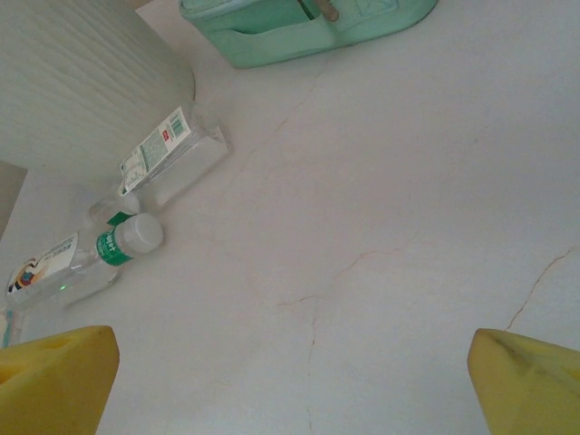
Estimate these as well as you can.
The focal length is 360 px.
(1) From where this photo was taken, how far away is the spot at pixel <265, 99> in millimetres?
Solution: 387 mm
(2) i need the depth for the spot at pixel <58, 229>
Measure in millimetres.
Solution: 540 mm
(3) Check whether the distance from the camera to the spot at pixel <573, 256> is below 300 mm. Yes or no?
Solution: yes
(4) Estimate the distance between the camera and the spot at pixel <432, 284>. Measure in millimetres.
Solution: 239 mm
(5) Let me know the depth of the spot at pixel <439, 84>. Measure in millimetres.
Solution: 284 mm
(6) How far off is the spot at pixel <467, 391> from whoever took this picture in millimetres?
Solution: 210 mm
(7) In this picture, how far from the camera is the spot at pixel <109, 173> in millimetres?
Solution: 412 mm
